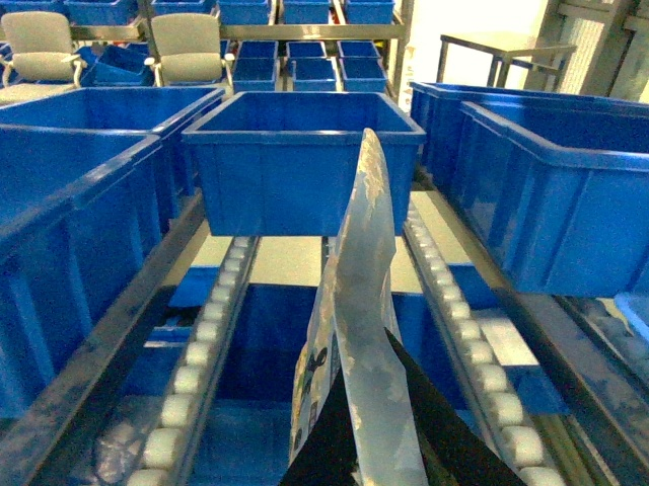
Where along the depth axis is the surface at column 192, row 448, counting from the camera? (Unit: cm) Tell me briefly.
The surface at column 192, row 448 sits about 34.8cm away.
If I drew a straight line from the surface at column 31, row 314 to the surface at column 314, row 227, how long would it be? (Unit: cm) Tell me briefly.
It comes to 39.3cm.
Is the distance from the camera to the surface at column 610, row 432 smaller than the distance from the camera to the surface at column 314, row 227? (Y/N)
Y
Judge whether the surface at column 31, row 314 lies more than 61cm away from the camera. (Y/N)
N
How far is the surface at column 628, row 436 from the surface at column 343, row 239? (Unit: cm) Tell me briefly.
It's about 33.7cm.
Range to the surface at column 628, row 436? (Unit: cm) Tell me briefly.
Roughly 31.1cm.
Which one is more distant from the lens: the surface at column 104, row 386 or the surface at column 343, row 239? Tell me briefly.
The surface at column 104, row 386 is farther.
